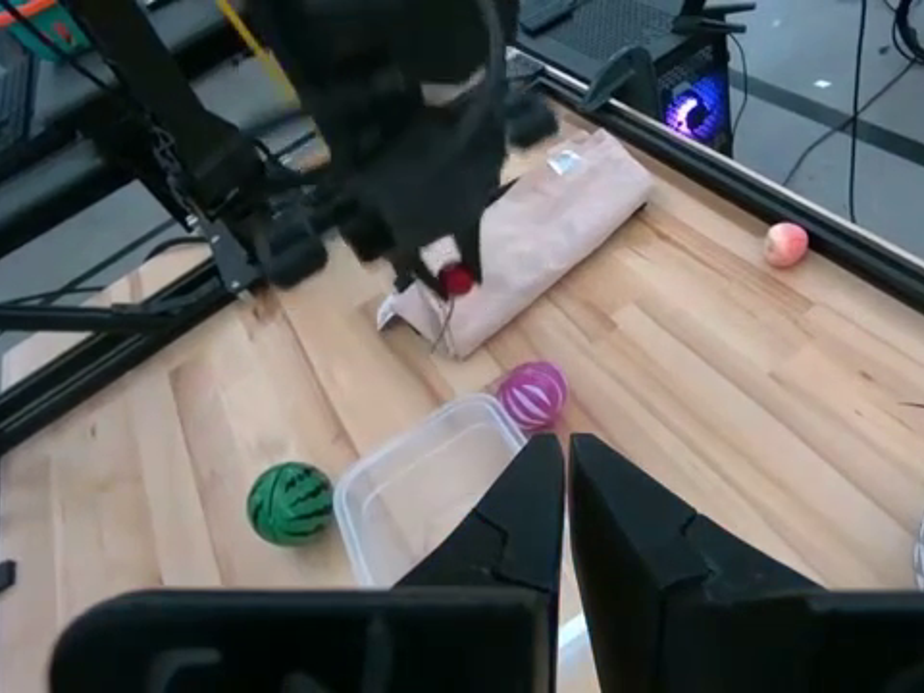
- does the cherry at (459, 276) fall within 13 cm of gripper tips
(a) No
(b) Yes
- a
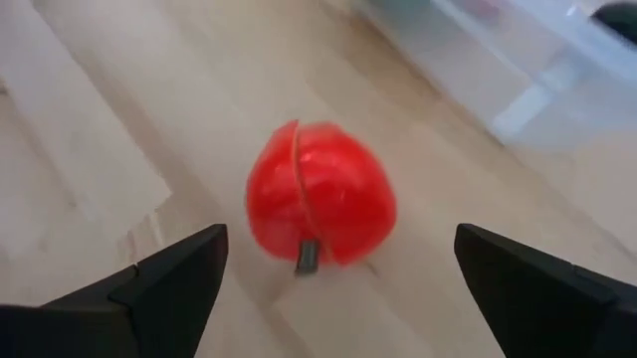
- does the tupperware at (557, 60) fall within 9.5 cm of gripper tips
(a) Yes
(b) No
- b
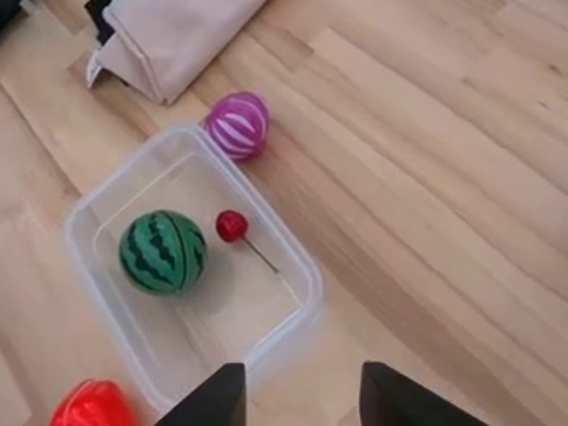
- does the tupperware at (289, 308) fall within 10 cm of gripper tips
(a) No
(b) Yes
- a
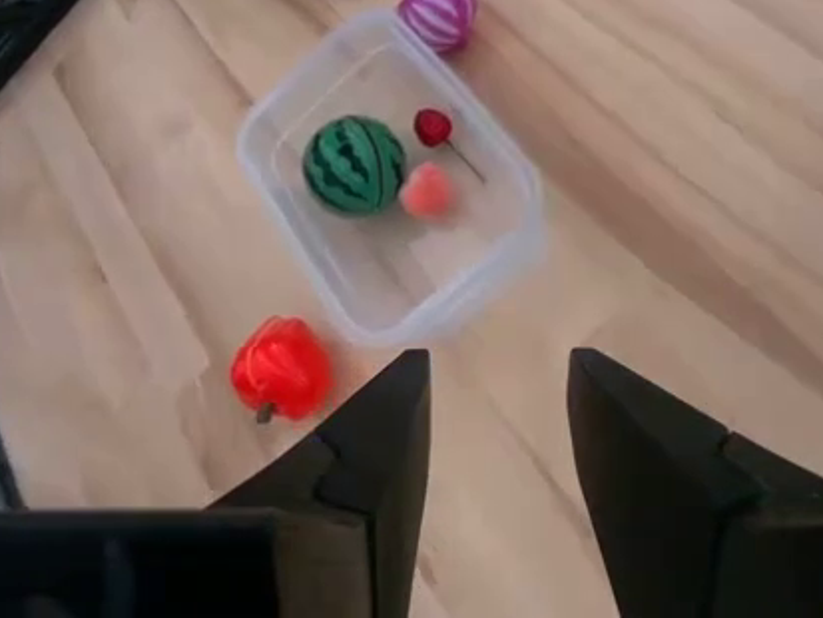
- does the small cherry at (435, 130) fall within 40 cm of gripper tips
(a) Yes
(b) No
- a
